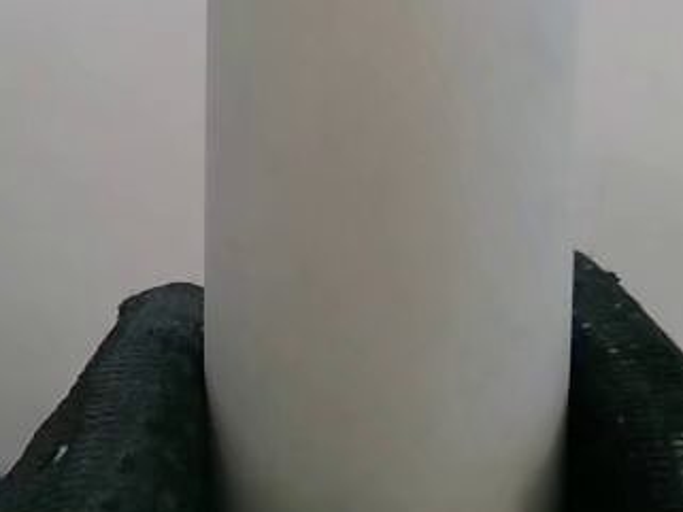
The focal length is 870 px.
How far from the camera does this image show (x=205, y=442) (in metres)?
0.07

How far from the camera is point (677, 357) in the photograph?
2.74 inches

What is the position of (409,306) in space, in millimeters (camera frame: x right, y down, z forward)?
(5, 4, 62)

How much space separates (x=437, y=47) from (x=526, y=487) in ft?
0.11

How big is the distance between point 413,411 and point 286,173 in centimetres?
2.0

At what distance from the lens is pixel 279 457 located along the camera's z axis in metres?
0.07

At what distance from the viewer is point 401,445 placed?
6.3 cm

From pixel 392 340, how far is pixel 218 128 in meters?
0.02

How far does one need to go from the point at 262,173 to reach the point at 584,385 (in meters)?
0.03

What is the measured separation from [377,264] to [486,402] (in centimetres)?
1.3

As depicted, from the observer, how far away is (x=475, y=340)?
64mm

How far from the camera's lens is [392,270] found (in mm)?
62

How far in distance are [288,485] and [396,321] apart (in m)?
0.01

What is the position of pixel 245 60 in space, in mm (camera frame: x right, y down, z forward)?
(-7, -15, 65)

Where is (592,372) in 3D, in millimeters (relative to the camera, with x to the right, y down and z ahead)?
(20, 9, 70)

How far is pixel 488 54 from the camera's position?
0.06m

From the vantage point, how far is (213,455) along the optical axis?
7.1 centimetres

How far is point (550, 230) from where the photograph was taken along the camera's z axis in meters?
0.07
